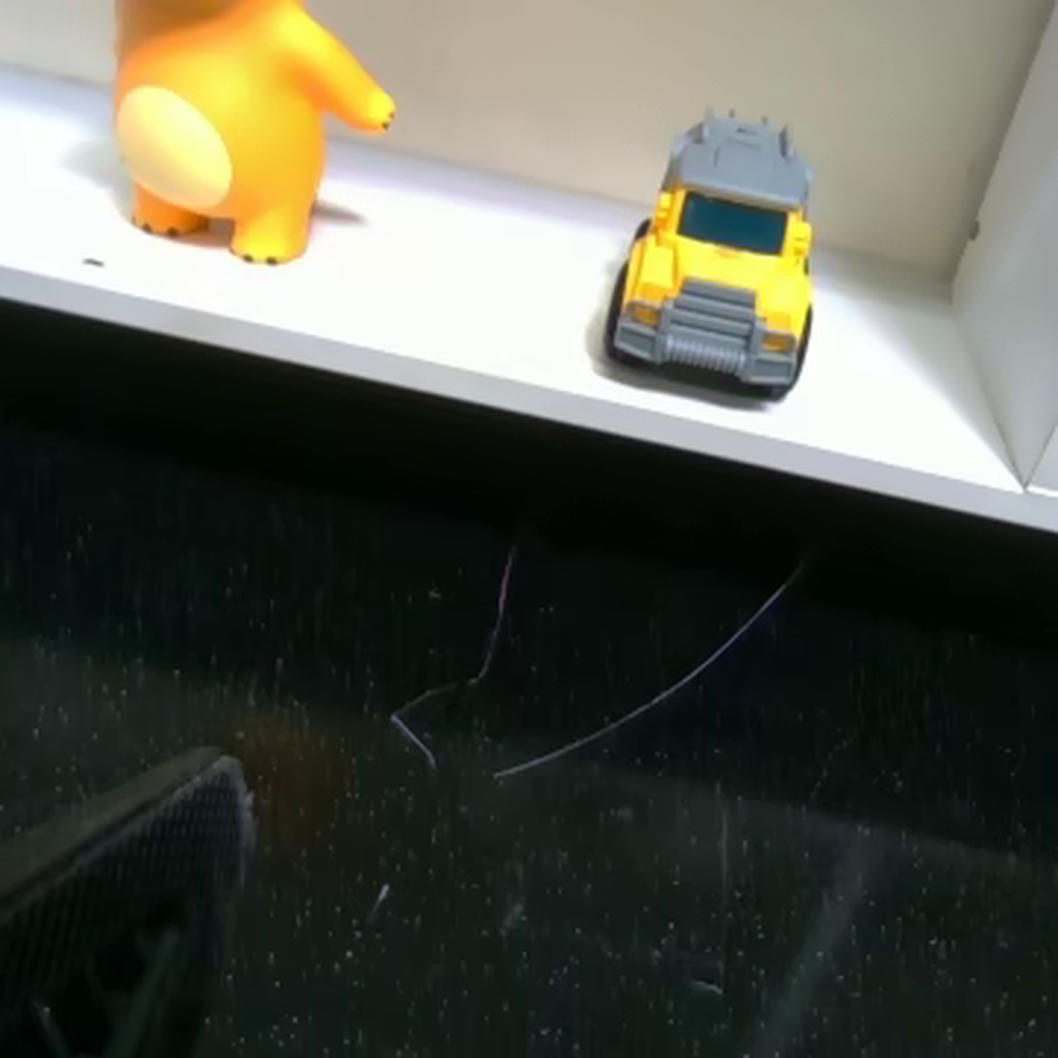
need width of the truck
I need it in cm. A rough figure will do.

5 cm

